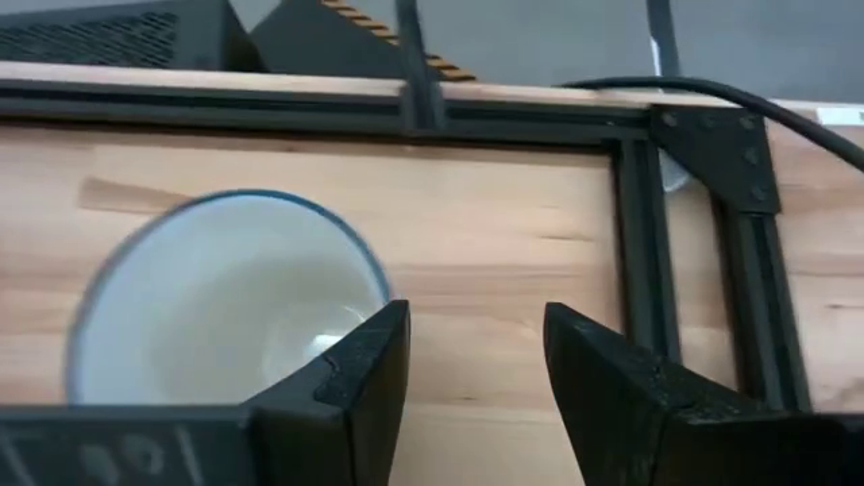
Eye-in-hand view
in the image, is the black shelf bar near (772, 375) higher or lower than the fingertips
Lower.
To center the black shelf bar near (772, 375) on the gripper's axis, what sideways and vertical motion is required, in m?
0.132 m right / 0.059 m down.
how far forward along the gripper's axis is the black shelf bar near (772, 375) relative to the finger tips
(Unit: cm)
Around 5.6 cm.
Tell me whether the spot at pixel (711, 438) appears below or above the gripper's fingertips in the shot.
Below.
